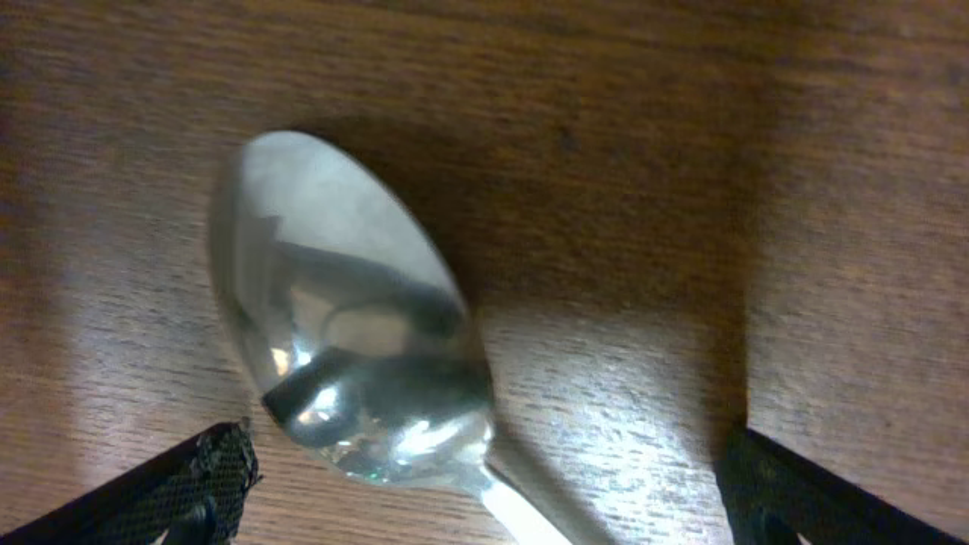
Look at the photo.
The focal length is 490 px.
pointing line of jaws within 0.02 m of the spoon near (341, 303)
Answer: no
